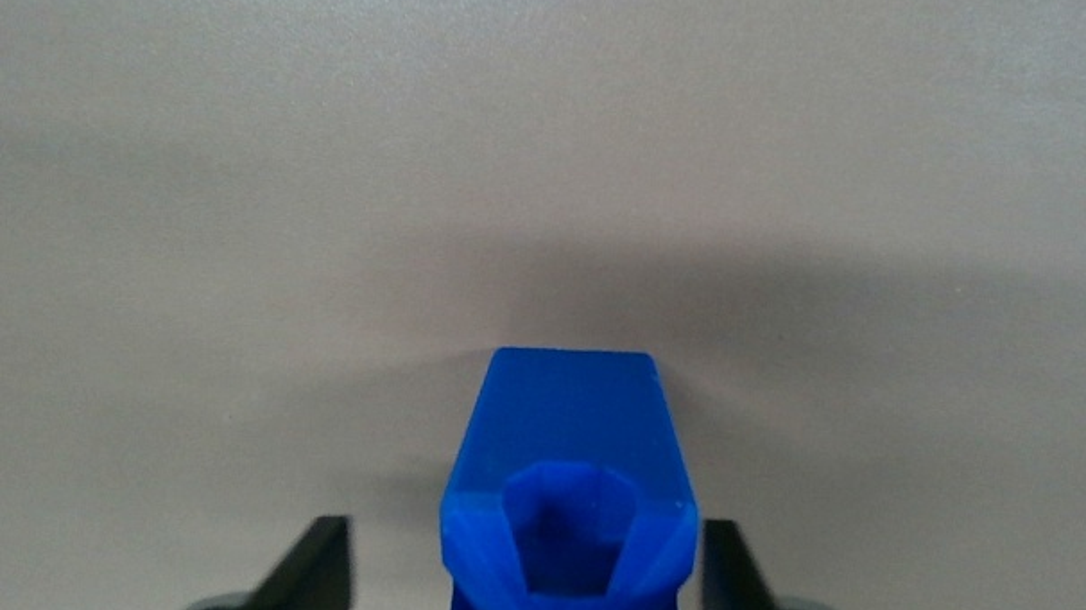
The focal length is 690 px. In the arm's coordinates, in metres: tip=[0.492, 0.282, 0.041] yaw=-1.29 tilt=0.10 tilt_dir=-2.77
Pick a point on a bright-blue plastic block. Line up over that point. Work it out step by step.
Bright-blue plastic block: at (567, 503)
Spot straight below the gripper: (538, 525)
Error right in the picture ≈ 0.007 m
Error up in the picture ≈ 0.019 m
Picture right, in the arm's axes = (cos(yaw), sin(yaw)) = (cos(-1.29), sin(-1.29)) = (0.277, -0.961)
Picture up, in the arm's axes = (-sin(yaw), cos(yaw)) = (0.961, 0.277)
Move = error right · picture right + error up · picture up = 0.007 · (0.277, -0.961) + 0.019 · (0.961, 0.277) = (0.020, -0.001) m
Goal = tip + move = (0.492, 0.282) + (0.020, -0.001) = (0.512, 0.281) m
Distance to move = √(0.020² + (-0.001)²) = 0.02002 m
Lined up before moving (within 0.02 m)? 0.02002 ≥ 0.02, so no
